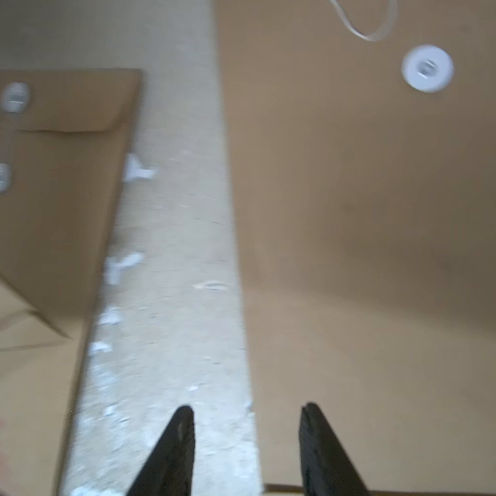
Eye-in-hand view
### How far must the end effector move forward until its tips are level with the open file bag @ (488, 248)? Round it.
About 9 centimeters along the axis.

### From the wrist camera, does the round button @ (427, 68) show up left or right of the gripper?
Right, I think.

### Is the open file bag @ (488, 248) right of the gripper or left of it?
For the open file bag @ (488, 248), it's right.

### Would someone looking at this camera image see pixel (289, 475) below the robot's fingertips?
Yes.

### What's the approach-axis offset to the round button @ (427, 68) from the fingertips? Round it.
Looks like 14 centimeters.

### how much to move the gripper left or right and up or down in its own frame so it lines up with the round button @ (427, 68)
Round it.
The gripper should go 10 centimeters to the right and 8 centimeters up.

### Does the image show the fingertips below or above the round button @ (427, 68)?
The fingertips appear below the round button @ (427, 68) in the image.

